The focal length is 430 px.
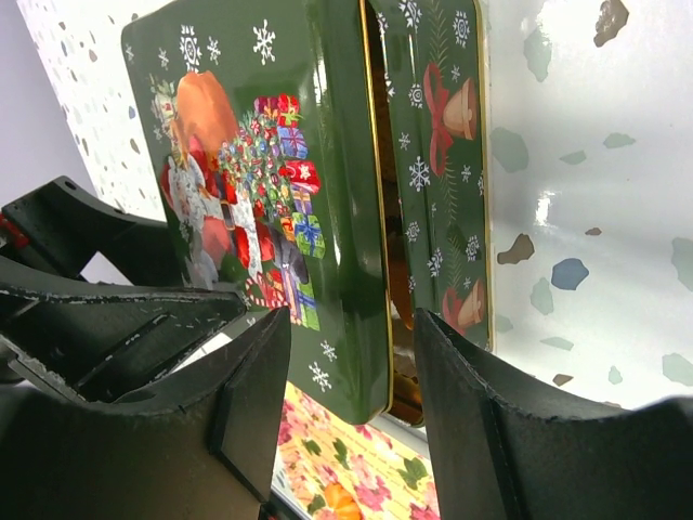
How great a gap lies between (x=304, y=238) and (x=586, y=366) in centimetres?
12.9

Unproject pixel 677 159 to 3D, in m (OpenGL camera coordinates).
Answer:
(0.098, 0.032, -0.128)

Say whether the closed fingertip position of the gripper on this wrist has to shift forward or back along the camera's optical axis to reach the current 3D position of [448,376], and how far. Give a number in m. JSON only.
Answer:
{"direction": "back", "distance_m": 0.056}

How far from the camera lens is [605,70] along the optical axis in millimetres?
131

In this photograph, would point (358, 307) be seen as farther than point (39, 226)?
No

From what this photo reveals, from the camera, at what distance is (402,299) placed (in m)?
0.156

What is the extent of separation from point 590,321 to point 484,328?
1.76 inches

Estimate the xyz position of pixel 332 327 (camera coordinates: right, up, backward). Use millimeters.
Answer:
(-8, -22, -156)

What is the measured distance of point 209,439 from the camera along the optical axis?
0.067 m

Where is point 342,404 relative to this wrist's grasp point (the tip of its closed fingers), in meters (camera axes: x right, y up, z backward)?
(-0.004, -0.038, -0.022)

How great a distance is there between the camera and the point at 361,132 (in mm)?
126

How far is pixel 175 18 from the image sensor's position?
157 mm

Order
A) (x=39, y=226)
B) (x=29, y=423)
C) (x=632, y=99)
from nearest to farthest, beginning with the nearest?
(x=29, y=423)
(x=632, y=99)
(x=39, y=226)

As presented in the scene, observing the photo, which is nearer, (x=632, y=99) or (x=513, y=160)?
(x=632, y=99)

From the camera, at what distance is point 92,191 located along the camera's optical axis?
24.21 inches

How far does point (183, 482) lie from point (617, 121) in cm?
15.2

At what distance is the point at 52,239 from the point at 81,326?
3.36 inches

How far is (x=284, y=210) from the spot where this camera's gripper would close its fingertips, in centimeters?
4.5

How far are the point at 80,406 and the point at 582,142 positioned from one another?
0.157 m

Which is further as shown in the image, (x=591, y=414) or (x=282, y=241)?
(x=282, y=241)

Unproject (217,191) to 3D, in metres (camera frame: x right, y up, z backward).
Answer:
(-0.060, 0.033, -0.186)

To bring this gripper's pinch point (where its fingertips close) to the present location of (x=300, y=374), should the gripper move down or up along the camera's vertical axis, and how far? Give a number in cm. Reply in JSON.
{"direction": "down", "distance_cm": 3.0}

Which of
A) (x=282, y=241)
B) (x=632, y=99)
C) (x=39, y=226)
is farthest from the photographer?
(x=39, y=226)

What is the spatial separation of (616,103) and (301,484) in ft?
1.534

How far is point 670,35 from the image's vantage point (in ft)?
0.386

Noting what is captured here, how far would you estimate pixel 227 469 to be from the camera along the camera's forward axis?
7.7 centimetres

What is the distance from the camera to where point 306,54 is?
0.116 meters
